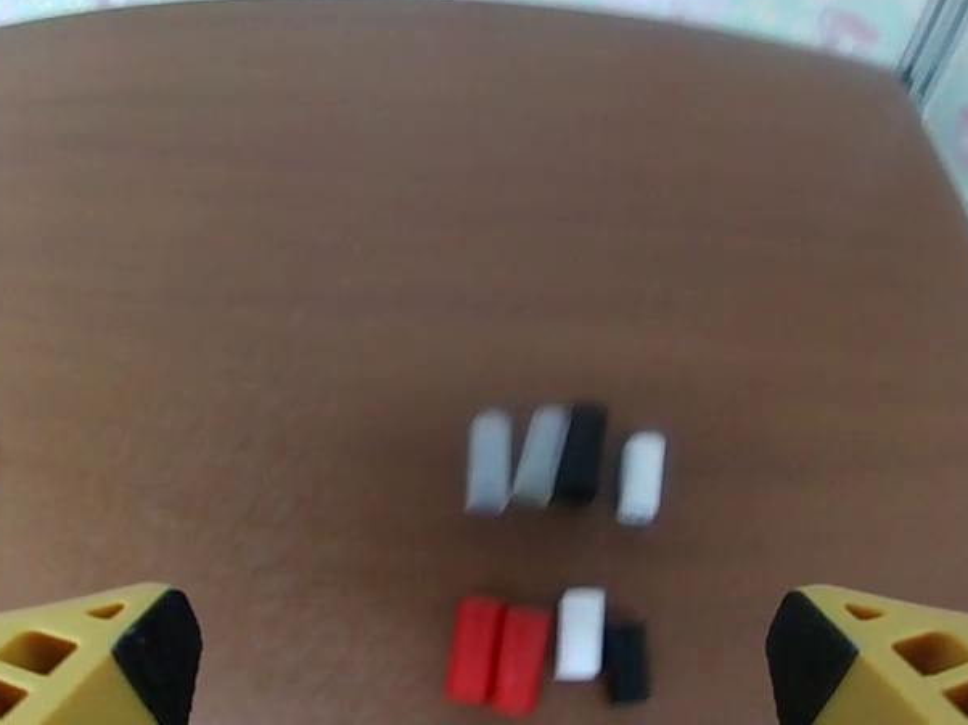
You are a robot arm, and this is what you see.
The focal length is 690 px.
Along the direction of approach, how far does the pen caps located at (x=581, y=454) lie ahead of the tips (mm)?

I'd say 143 millimetres.

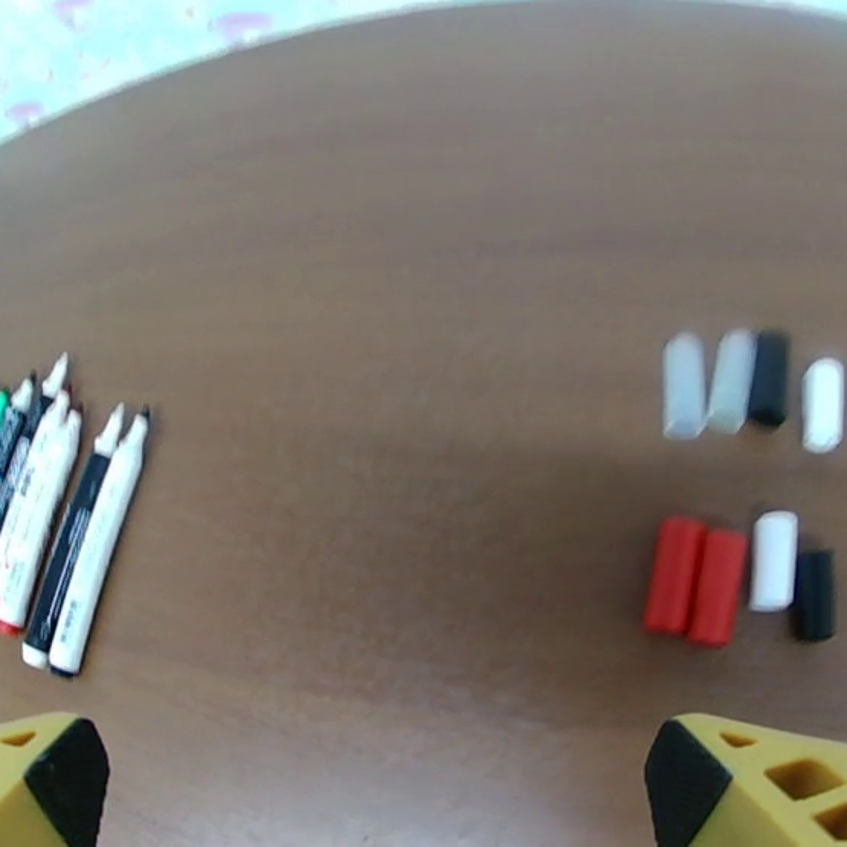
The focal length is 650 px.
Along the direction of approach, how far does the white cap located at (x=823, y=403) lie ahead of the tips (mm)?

I'd say 128 millimetres.

